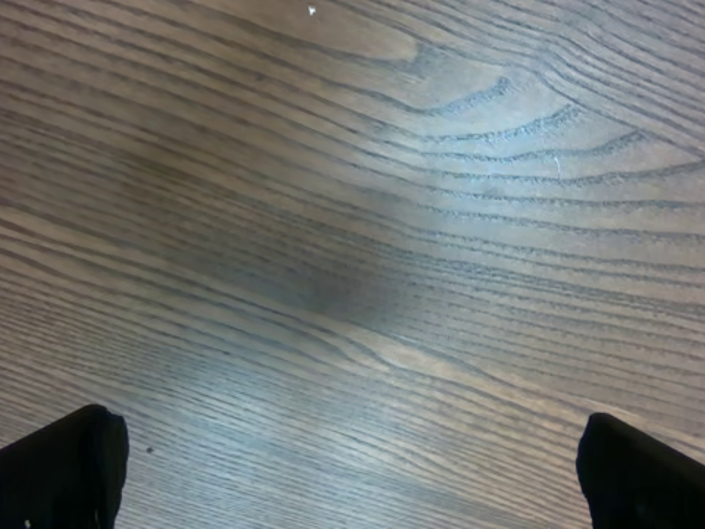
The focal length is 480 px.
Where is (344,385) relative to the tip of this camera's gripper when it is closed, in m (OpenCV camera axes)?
(-0.002, 0.024, 0.132)

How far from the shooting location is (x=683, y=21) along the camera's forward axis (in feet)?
0.62

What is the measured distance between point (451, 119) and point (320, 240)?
75 millimetres

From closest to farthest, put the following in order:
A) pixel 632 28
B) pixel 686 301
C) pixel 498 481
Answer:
pixel 632 28
pixel 686 301
pixel 498 481

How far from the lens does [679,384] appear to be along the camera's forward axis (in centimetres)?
23.0

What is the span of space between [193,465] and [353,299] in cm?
11.8

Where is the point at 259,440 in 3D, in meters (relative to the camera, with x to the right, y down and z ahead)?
(-0.046, 0.086, 0.233)

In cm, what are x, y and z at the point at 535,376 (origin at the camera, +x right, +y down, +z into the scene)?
(8.7, 5.4, 22.8)

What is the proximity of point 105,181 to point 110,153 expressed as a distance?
12 millimetres

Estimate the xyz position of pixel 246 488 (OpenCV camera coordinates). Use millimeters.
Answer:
(-54, 114, 241)

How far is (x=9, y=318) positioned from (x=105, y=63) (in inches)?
4.83

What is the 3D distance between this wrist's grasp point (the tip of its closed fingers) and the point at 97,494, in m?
0.05

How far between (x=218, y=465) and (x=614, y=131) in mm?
239

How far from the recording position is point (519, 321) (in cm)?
22.0

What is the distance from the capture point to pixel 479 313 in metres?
0.22

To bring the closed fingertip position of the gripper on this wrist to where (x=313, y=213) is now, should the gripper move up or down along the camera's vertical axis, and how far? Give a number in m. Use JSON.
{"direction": "up", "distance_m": 0.056}

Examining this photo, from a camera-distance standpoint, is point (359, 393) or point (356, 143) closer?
point (356, 143)

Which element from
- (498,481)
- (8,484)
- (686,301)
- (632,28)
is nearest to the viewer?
(8,484)

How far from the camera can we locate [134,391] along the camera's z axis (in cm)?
22.6

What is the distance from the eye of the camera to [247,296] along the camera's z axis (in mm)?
215

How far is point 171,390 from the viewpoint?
226mm

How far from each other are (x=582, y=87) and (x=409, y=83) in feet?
0.23

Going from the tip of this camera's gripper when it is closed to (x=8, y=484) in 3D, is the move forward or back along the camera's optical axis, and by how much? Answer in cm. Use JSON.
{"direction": "back", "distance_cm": 2.9}

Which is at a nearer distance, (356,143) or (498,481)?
(356,143)

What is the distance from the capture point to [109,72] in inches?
7.48

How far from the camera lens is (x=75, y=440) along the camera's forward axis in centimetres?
8.2

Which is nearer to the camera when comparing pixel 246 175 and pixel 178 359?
pixel 246 175
